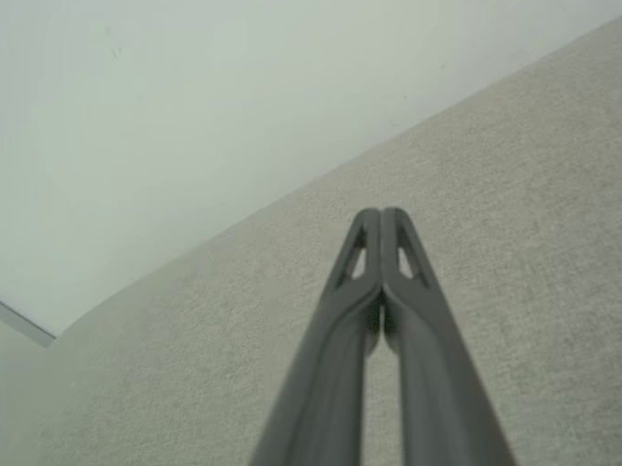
quick q: the spot at 479,263 farther from cam than the spot at 429,334? Answer: Yes
From this vantage point, how far off is the spot at 459,176? In millimetres, please. Answer: 308
Depth estimate for the spot at 477,198, please. In millimetres, please. Answer: 279
